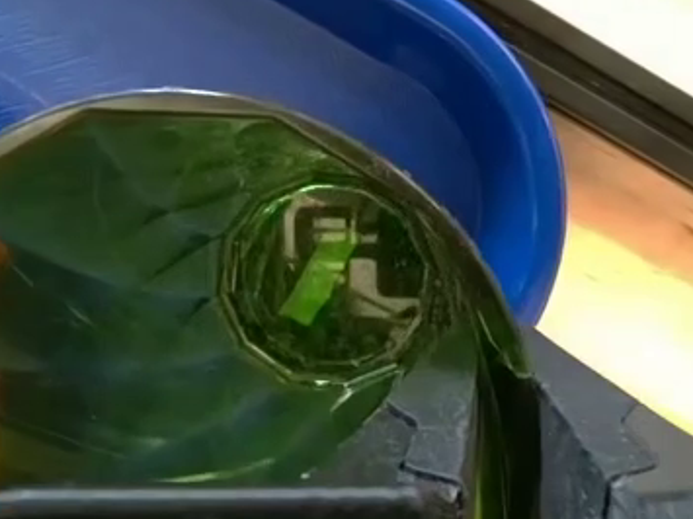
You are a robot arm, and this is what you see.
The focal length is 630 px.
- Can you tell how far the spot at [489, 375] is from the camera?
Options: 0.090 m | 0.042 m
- 0.090 m
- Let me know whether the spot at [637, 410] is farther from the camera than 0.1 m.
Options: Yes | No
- No
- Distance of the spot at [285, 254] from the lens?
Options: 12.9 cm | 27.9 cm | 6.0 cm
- 12.9 cm
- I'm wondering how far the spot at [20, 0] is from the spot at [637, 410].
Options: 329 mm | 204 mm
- 204 mm
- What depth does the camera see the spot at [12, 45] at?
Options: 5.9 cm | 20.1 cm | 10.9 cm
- 20.1 cm
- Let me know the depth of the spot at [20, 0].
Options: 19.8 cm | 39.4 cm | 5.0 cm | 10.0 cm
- 19.8 cm
